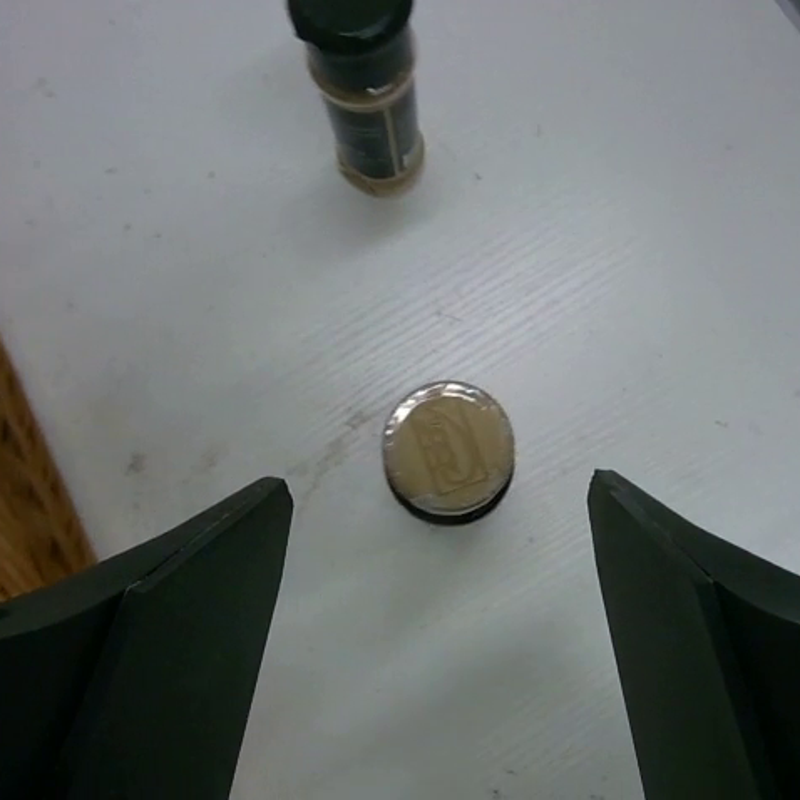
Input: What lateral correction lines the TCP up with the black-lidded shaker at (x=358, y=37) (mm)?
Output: It comes to 26 millimeters to the left.
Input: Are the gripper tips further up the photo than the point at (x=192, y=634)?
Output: Yes.
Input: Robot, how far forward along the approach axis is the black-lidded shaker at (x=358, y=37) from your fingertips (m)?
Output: About 0.139 meters.
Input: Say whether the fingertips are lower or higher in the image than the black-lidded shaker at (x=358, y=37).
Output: In the image, the fingertips appear lower than the black-lidded shaker at (x=358, y=37).
